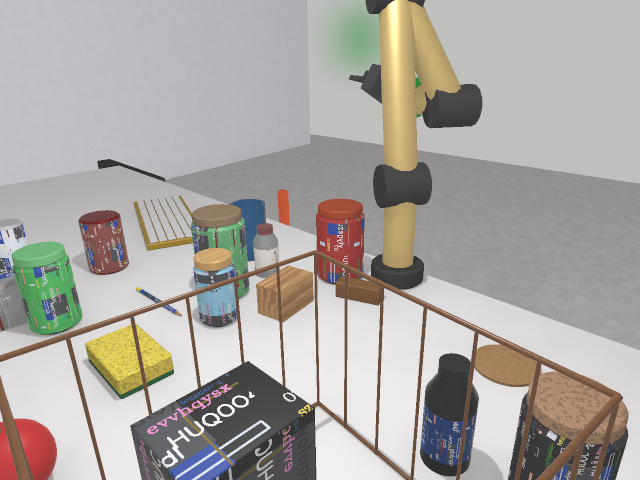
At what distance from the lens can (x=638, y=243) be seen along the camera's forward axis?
9.364 feet

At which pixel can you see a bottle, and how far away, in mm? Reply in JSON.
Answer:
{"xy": [448, 416], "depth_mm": 438}

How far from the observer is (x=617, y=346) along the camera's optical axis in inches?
26.04

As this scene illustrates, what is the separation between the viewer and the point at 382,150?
5.654 m

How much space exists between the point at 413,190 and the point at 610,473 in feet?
1.592

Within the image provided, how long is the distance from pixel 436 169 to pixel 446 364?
14.678 feet

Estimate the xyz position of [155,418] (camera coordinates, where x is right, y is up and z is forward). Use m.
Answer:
(-0.106, -0.115, 0.300)

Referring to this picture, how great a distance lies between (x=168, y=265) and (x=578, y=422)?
771mm

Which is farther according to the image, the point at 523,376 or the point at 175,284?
the point at 175,284

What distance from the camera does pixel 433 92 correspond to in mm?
801

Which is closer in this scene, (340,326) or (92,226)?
(340,326)

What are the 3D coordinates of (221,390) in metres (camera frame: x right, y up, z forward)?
(-0.068, -0.104, 0.324)

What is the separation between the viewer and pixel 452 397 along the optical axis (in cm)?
43.6

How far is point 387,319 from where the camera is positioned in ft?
2.420

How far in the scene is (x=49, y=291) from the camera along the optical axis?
2.243 feet

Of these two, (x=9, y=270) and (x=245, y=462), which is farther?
(x=9, y=270)

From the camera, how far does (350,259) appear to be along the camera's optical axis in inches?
32.58

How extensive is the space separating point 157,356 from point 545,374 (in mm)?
454
